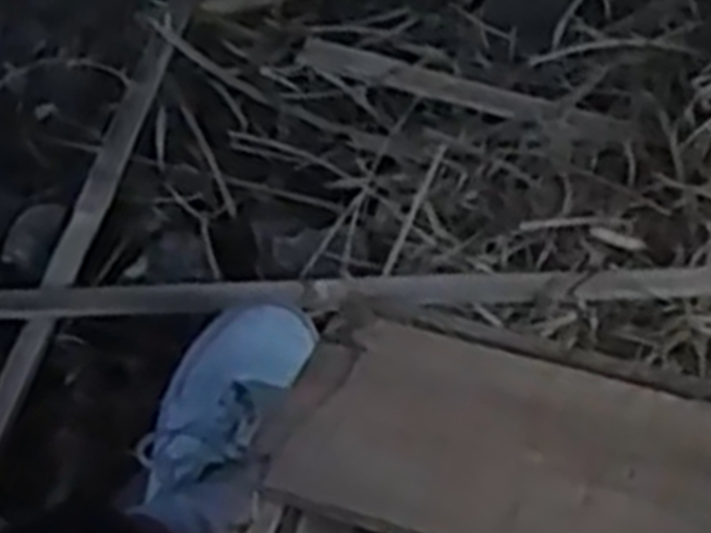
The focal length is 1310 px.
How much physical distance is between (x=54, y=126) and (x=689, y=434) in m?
0.81

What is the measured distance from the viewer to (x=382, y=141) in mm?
1093

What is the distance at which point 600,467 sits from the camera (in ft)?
1.43

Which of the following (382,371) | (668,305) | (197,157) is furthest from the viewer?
(197,157)

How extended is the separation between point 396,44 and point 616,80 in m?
0.21

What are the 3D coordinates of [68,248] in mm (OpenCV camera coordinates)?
(-222, -14, 1011)

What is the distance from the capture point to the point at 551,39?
115.9 cm

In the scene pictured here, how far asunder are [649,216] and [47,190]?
0.47 metres

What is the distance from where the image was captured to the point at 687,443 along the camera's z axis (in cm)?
44.4

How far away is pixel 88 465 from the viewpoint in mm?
910

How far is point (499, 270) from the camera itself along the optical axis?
951mm

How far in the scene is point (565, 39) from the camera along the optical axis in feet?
3.79

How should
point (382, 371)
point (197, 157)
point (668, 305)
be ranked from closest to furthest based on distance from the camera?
point (382, 371) → point (668, 305) → point (197, 157)

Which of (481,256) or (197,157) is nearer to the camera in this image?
(481,256)

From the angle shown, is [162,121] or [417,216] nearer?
[417,216]

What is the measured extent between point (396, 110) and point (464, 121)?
0.218ft

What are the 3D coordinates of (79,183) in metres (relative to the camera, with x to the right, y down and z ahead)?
(-0.222, -0.066, 1.054)

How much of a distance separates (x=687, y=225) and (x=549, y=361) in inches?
20.01

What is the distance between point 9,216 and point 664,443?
70.8 cm

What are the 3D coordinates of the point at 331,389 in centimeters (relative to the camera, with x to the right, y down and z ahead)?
(-0.8, 4.4, 46.3)

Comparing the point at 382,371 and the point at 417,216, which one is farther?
the point at 417,216

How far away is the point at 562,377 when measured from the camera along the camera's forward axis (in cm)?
47.2

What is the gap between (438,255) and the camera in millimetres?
975
